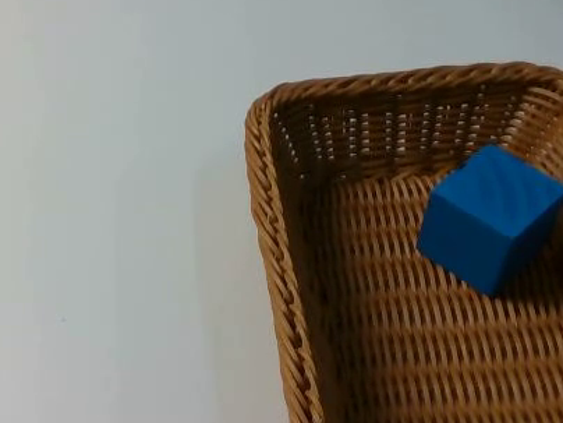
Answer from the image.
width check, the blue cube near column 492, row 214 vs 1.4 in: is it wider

yes

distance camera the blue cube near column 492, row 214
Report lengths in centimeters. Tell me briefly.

The camera is separated from the blue cube near column 492, row 214 by 44 cm.

